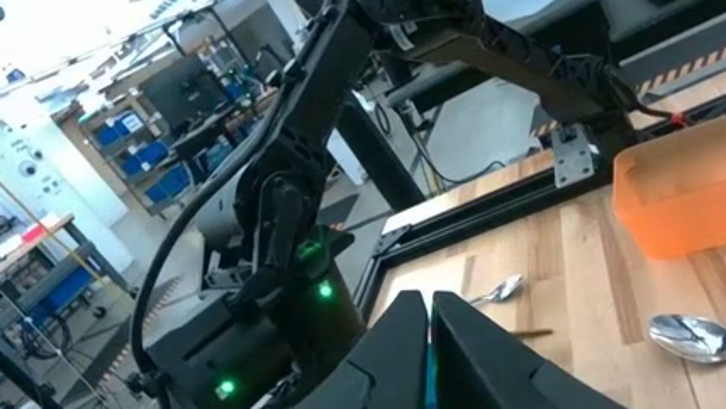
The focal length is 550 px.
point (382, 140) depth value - 2072 millimetres
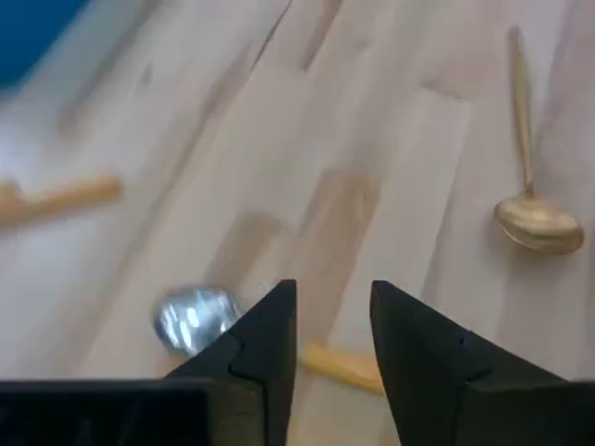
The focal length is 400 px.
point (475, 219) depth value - 264 millimetres
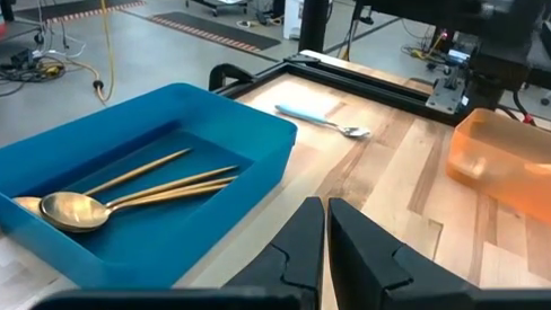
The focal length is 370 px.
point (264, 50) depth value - 3503 millimetres
